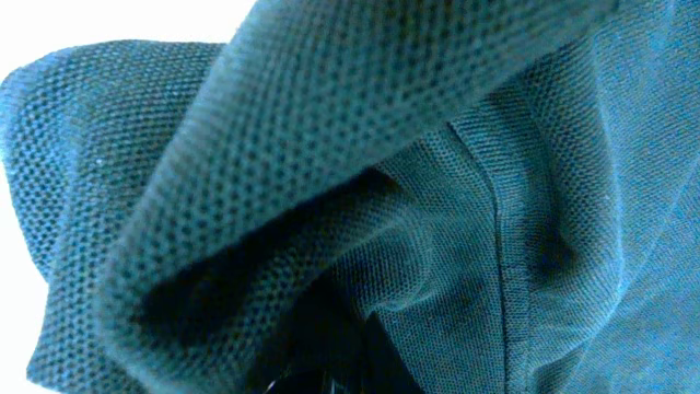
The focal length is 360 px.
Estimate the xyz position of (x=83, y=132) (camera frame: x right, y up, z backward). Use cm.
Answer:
(-4.6, 1.1, -6.0)

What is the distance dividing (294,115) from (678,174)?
0.11m

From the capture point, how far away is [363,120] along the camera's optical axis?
0.05 m

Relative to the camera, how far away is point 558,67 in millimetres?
73

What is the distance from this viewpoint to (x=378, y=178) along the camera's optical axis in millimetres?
74

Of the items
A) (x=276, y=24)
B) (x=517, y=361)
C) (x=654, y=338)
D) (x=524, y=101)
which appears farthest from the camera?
(x=654, y=338)

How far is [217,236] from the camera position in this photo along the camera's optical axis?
0.05 m

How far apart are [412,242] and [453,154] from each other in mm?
22

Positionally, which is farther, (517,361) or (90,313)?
(517,361)

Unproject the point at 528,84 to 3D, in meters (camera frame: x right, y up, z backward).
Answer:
(0.038, 0.024, -0.075)

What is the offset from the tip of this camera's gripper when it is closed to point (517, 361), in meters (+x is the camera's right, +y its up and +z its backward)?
(0.048, -0.012, -0.004)

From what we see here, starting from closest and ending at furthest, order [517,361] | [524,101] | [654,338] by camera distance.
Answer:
[524,101] → [517,361] → [654,338]

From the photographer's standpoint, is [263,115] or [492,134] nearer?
[263,115]

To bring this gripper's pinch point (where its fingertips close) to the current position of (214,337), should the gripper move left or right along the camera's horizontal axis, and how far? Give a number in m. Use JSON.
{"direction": "left", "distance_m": 0.022}

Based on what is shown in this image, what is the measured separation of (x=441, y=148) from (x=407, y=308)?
4.2 centimetres

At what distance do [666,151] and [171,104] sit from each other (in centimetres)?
12.1

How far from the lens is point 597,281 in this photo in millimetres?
90

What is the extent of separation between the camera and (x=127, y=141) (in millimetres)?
60

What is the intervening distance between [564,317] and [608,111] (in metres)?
0.06

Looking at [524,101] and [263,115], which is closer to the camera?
[263,115]

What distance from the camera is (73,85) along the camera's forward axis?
0.201ft

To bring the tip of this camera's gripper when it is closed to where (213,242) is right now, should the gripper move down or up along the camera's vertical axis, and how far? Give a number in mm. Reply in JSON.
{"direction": "up", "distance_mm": 27}

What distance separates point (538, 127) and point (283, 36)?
0.198 feet

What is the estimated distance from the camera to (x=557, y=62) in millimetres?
72

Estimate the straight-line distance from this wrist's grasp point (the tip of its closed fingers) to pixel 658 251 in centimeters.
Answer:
9.8

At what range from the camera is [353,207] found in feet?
0.23

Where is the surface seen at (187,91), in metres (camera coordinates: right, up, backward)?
(-0.029, 0.019, -0.063)
